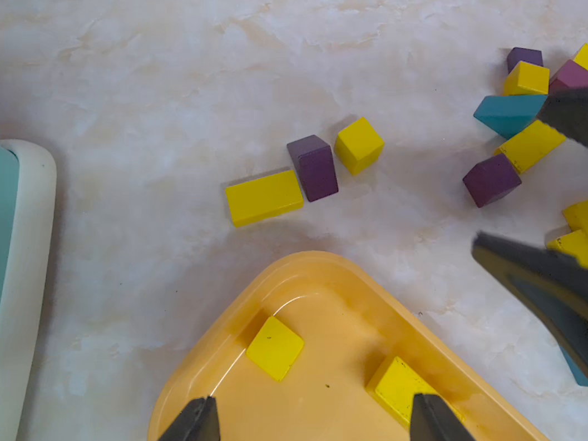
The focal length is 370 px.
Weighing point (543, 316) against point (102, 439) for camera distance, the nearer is point (543, 316).
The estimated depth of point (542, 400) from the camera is 28 centimeters.
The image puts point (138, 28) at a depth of 38 centimeters.
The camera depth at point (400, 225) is 32 centimeters.
